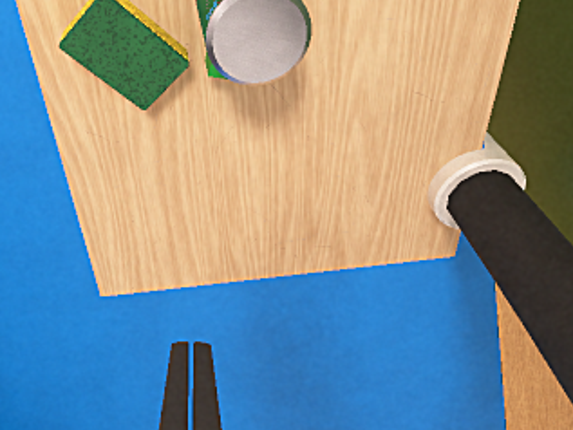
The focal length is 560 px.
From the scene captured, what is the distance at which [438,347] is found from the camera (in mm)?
807

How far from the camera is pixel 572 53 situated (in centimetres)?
104.9

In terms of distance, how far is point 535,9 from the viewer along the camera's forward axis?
1102mm

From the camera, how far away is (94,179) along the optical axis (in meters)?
0.521

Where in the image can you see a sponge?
[123,47]

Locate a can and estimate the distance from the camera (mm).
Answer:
[248, 13], 325 mm

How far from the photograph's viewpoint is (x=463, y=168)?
22.94 inches

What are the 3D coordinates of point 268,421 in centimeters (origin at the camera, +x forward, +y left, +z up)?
(86.1, 3.2, -30.4)

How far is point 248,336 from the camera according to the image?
723mm

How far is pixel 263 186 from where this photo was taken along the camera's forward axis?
1.870 feet

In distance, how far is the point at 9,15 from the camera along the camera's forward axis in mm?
404
